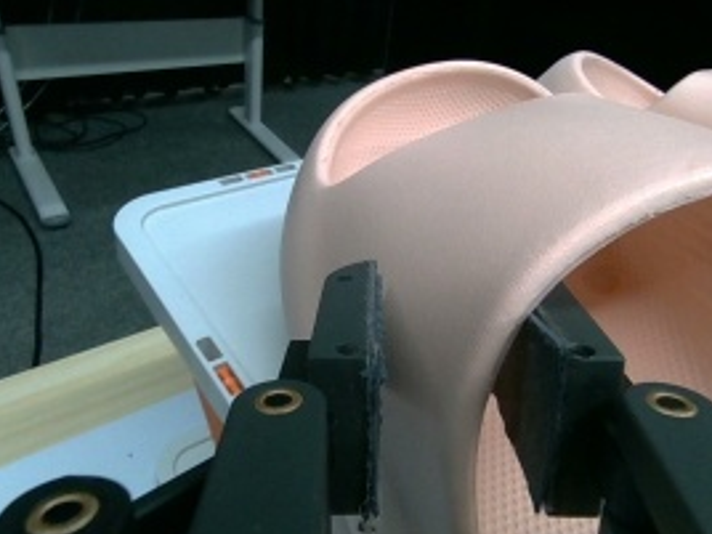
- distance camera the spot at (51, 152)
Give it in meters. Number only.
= 1.85
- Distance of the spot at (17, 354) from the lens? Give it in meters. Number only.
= 1.24
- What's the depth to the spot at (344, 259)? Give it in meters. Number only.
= 0.15
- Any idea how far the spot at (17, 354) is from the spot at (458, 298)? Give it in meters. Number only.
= 1.37
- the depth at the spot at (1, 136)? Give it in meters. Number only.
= 1.88
